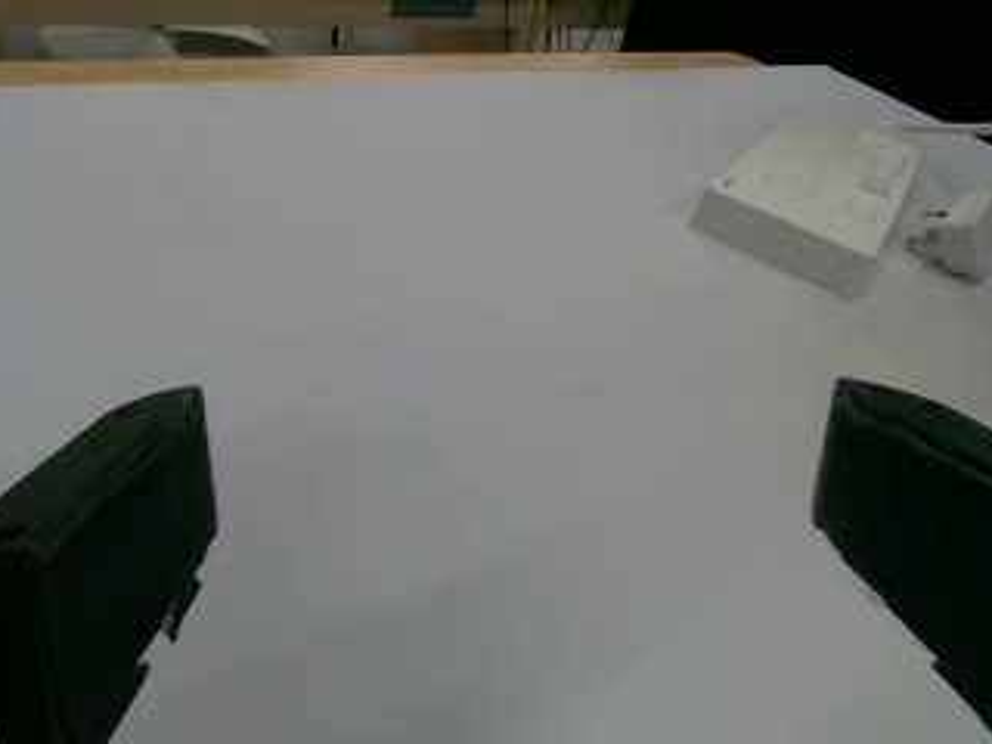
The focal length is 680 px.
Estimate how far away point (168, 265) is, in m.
0.267
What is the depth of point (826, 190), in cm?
36.3
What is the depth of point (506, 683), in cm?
16.4
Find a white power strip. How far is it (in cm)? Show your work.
Position in the image: (801, 206)
Opposite edges: (745, 155), (892, 222)
Span in pixels = √((892 - 745)² + (222 - 155)²) = 162 px
True span ≈ 8.3 cm
Distance from the camera = focal length × true span / span in pixels = 680 × 8.3 / 162 = 34.8 cm
